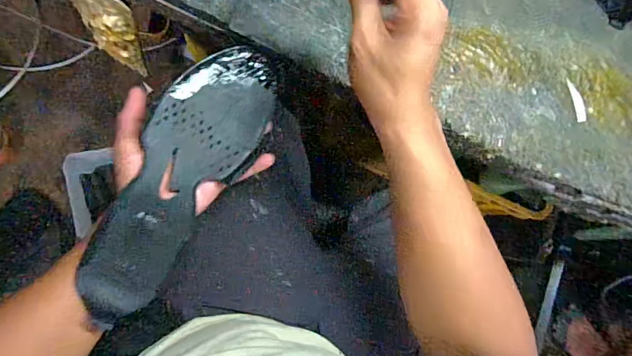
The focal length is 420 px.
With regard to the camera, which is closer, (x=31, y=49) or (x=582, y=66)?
(x=582, y=66)

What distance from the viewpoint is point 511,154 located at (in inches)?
21.13

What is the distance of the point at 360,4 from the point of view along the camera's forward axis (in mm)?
305

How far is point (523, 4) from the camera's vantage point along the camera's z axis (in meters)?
0.538

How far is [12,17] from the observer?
95.3 cm

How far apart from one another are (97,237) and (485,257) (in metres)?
0.355

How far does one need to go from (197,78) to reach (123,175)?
122 mm

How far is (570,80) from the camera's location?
55.4cm

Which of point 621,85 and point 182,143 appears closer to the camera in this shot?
point 182,143

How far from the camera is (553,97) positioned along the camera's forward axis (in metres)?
0.546

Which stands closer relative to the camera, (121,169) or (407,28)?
(407,28)

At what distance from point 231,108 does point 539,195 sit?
417 millimetres

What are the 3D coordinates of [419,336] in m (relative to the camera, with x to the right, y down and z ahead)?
(0.095, 0.147, 0.390)

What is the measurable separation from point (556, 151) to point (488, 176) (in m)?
0.097

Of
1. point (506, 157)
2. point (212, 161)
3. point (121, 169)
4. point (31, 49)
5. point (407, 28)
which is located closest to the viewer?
point (407, 28)

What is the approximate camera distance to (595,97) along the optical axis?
1.844 ft

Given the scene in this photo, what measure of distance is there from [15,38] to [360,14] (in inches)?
39.32

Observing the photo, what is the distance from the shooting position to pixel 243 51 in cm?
44.1

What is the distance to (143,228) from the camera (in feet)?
1.350

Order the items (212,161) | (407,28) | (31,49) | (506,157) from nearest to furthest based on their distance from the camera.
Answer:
(407,28) → (212,161) → (506,157) → (31,49)

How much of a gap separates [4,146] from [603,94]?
1.134 metres

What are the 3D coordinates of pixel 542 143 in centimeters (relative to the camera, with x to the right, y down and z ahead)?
(28.9, -4.4, 54.2)

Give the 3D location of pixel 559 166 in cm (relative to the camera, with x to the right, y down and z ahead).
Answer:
(31.3, -1.5, 54.8)
